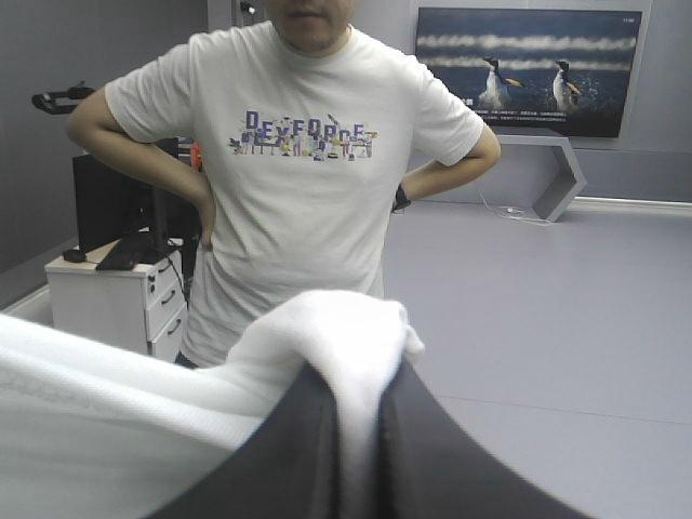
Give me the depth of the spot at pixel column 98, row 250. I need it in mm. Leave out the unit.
2128
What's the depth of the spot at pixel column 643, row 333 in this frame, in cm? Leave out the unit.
264.4
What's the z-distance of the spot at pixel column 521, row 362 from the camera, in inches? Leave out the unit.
93.0
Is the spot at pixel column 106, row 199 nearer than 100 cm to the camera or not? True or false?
false
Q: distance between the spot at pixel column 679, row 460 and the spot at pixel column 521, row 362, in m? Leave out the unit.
0.677
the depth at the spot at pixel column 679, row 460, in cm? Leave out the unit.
182.4
